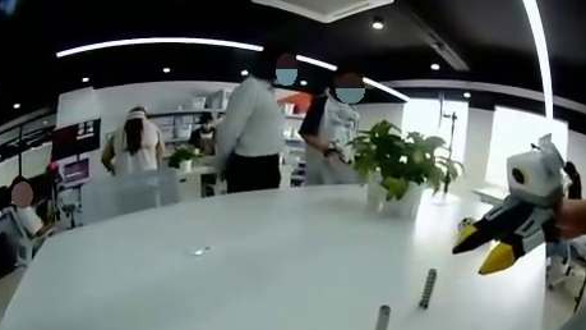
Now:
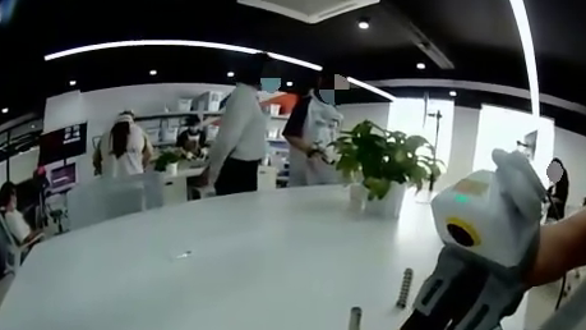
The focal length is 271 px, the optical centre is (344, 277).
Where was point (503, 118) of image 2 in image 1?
[517, 120]
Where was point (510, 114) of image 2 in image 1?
[523, 116]
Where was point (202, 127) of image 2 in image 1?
[215, 125]
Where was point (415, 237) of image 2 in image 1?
[433, 238]
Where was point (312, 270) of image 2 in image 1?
[333, 269]
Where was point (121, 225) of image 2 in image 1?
[137, 220]
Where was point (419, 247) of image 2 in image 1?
[437, 248]
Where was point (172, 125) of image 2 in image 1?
[186, 123]
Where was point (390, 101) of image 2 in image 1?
[404, 102]
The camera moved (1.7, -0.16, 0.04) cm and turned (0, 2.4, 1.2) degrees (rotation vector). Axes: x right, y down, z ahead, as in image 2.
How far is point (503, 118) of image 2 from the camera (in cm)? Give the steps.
Same point in image 1: (517, 120)
Lens distortion: too large to triangulate
Depth by eye ≈ 362.9 cm
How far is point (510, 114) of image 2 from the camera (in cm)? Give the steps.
Same point in image 1: (523, 116)
Lens distortion: too large to triangulate
Depth by eye ≈ 350.6 cm
